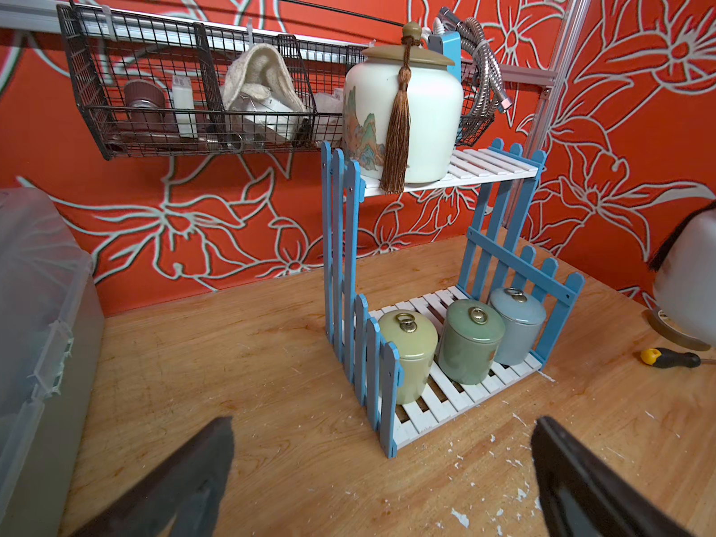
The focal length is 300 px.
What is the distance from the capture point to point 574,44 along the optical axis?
0.705 m

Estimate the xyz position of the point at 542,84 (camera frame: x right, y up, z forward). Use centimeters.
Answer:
(48.6, 45.1, 74.2)

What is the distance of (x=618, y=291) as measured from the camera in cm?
65.3

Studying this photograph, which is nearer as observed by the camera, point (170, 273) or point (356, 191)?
point (356, 191)

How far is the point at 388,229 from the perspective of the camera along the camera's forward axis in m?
0.757

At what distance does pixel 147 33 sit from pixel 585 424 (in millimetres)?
748

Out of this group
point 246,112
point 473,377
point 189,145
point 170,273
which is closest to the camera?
point 246,112

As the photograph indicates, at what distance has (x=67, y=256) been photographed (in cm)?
41.2

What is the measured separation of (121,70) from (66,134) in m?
0.110

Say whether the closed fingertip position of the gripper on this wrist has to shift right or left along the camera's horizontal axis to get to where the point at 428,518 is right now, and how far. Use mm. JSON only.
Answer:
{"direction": "right", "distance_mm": 68}

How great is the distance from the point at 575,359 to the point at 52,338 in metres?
0.699

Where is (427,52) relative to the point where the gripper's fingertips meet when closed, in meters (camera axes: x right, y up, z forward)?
(0.059, 0.237, 0.176)

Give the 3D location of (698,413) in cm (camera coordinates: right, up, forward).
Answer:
(50.6, -20.2, 41.4)

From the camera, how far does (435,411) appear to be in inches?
15.33

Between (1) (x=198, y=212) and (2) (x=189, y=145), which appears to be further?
(1) (x=198, y=212)

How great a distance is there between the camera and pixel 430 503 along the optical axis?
324 millimetres

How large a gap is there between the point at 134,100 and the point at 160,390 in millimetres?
336

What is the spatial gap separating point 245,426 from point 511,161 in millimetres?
489

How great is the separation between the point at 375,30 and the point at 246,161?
0.315m

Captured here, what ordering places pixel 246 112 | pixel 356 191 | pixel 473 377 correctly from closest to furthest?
pixel 356 191, pixel 246 112, pixel 473 377

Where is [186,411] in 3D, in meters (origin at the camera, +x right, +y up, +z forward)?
(-0.213, -0.168, 0.400)

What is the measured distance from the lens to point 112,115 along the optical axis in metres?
0.330

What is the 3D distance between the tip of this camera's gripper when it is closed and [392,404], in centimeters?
22.4

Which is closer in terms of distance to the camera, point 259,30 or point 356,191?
point 356,191

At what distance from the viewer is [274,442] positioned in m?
0.373

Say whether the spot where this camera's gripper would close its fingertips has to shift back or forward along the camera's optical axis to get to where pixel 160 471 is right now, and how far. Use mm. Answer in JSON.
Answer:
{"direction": "back", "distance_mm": 20}

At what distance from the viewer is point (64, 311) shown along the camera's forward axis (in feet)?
1.216
